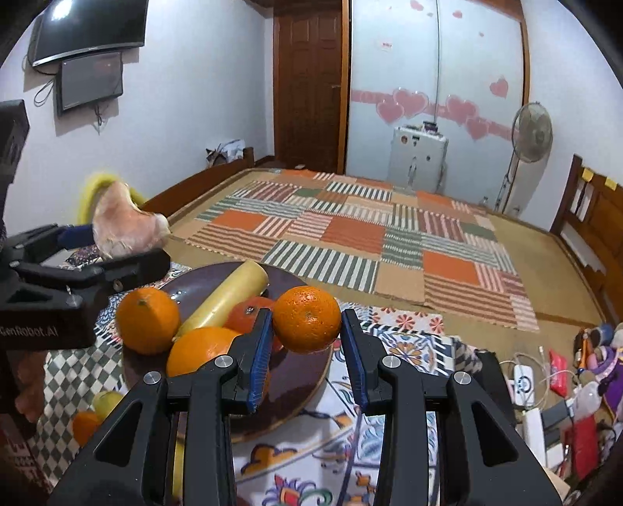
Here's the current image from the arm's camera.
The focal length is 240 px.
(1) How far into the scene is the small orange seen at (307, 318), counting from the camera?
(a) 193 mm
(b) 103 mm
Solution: b
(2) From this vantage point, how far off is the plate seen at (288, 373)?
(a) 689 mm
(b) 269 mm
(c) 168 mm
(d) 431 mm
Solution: c
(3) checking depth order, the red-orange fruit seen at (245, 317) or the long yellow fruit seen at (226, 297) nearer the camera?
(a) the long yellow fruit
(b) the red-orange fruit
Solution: b
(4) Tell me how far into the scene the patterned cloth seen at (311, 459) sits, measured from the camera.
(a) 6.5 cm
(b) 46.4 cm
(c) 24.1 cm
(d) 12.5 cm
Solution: d
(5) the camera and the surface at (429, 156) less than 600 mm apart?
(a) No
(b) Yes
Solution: a
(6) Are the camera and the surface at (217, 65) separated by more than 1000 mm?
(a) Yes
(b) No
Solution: a
